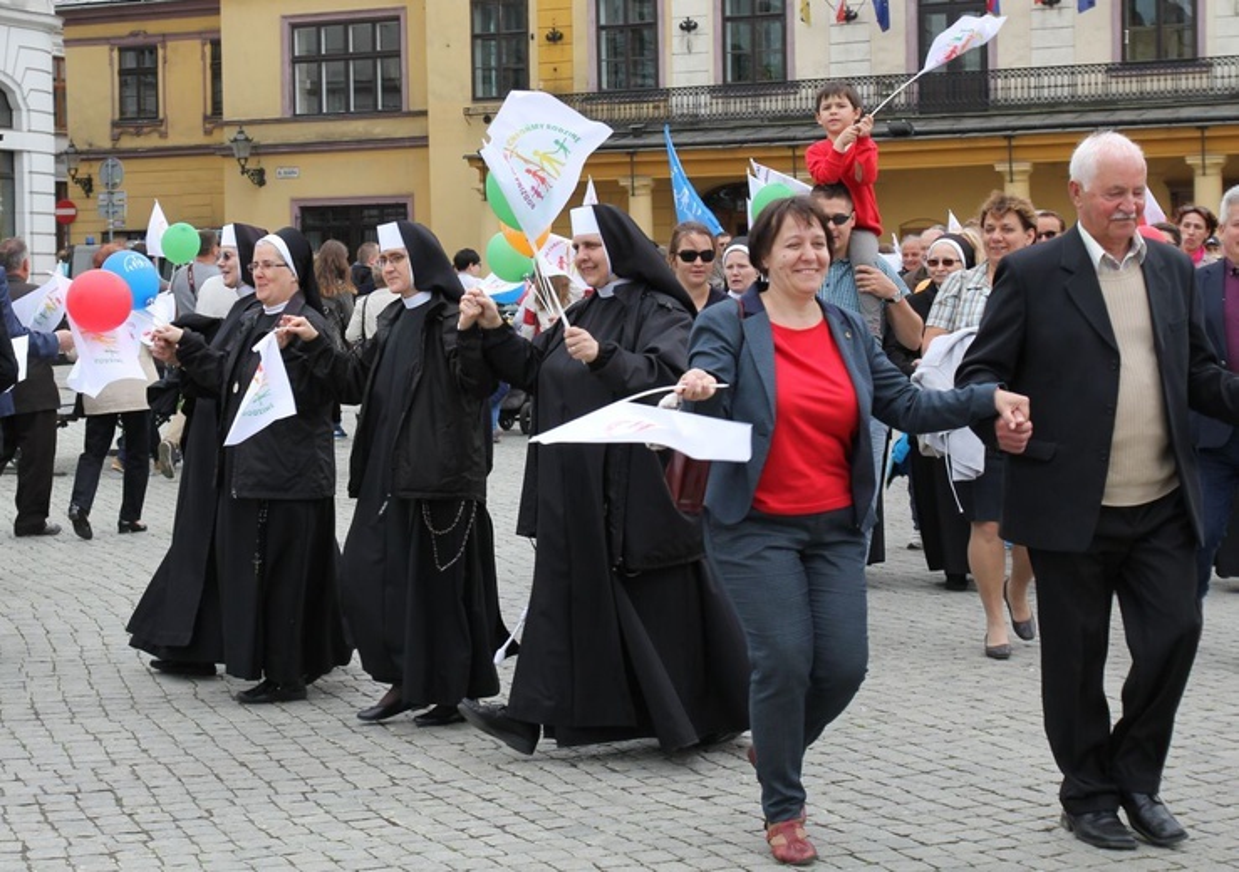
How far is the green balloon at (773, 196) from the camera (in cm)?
1033.6
